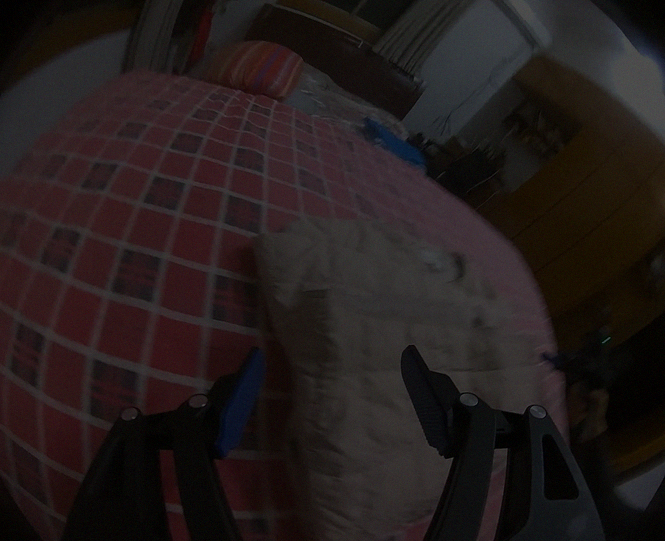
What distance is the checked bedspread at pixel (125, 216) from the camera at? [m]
0.163m
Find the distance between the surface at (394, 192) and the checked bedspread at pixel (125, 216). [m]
0.415m
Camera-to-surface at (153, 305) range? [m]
0.153m
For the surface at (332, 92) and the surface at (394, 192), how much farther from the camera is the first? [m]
1.068m
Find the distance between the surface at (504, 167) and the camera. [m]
2.074m
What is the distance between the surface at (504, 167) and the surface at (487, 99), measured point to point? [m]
0.770m
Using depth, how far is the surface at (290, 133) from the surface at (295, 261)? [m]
0.284m
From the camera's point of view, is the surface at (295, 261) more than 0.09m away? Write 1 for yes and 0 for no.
1
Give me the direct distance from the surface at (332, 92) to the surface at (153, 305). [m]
1.957m
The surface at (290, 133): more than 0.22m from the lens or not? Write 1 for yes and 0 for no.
1
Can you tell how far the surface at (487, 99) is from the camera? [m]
1.770m
